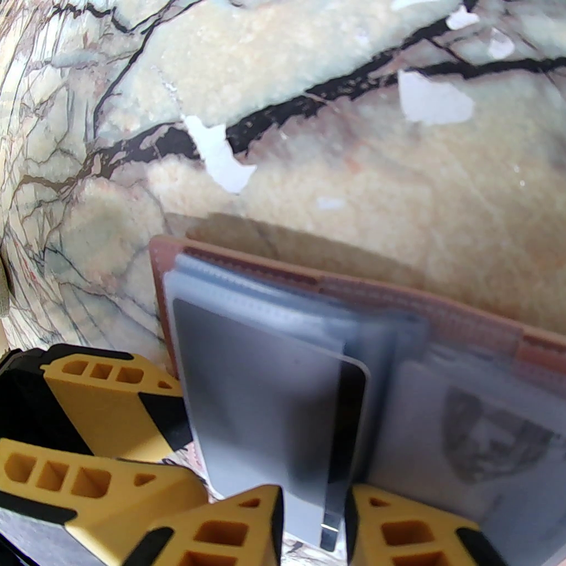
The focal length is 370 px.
What vertical correction in the tool frame aligns the tool tip with the credit card at pixel (352, 420), in cm?
up: 2.6 cm

How much lateral travel brings the tool tip in line with the credit card at pixel (352, 420), in cm?
right: 0.5 cm

